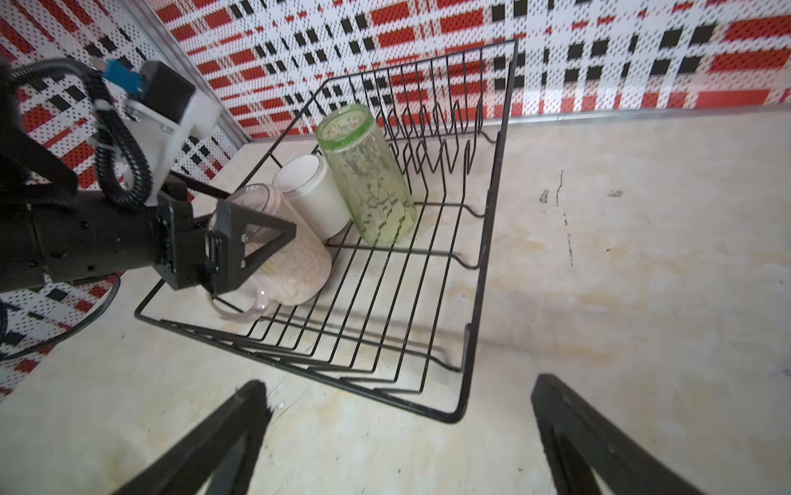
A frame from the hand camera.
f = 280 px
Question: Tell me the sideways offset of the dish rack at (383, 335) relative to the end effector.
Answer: Left: 17 mm

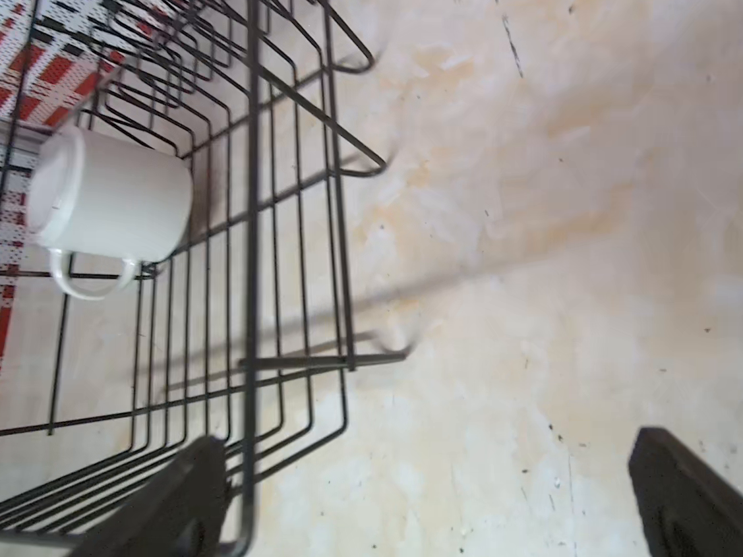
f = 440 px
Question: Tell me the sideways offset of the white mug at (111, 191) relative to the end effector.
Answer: Left: 221 mm

